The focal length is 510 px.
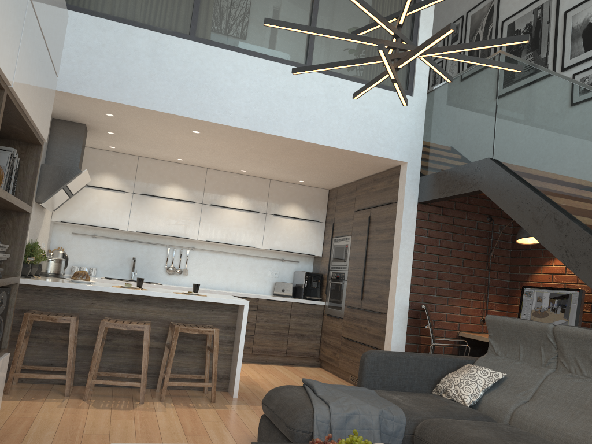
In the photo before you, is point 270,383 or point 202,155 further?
point 202,155

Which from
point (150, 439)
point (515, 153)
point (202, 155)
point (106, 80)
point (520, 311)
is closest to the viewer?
point (150, 439)

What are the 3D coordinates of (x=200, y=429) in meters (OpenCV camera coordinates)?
(-0.65, 1.41, 3.50)

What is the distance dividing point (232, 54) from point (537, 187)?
9.37ft

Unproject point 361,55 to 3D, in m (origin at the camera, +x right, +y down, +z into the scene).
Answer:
(0.66, -1.69, 5.21)

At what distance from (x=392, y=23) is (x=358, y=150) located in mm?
1451

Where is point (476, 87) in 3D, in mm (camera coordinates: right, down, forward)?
(1638, -1222, 4662)

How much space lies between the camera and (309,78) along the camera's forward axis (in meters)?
4.95

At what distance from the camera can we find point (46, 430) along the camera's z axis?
3.13 metres

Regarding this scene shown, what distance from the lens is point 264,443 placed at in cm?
226

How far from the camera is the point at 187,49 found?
4591mm

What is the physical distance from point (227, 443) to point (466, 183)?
2.90m

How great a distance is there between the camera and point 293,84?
4.89m

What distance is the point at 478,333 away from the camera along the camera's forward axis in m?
5.28

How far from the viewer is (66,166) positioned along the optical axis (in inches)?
200

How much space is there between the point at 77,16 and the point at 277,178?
10.4ft

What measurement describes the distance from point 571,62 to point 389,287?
9.46ft

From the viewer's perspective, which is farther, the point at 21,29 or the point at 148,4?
the point at 148,4

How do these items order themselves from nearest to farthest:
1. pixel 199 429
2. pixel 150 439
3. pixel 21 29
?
pixel 21 29
pixel 150 439
pixel 199 429

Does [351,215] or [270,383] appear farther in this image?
[351,215]

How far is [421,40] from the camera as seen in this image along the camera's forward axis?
17.7 feet

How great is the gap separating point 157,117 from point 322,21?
190 centimetres

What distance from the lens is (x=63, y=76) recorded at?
4.24m
